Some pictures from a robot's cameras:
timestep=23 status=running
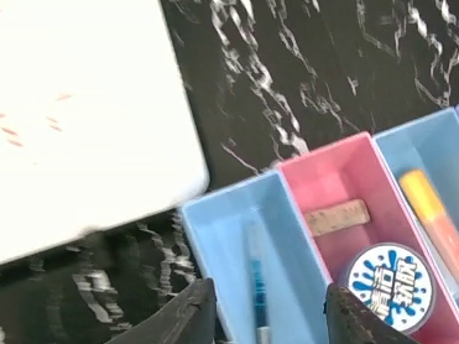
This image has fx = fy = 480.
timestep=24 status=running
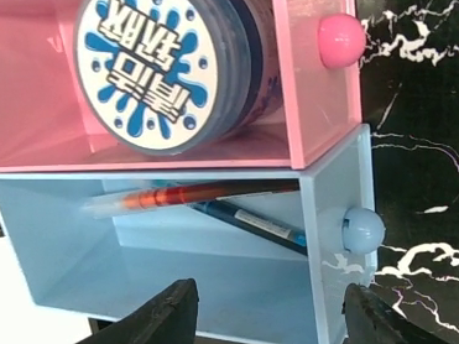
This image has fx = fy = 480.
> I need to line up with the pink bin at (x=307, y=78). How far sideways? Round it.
Right: 1 centimetre.
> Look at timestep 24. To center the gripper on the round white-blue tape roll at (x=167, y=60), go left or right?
Left.
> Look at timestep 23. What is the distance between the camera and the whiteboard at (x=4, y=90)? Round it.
30 centimetres.
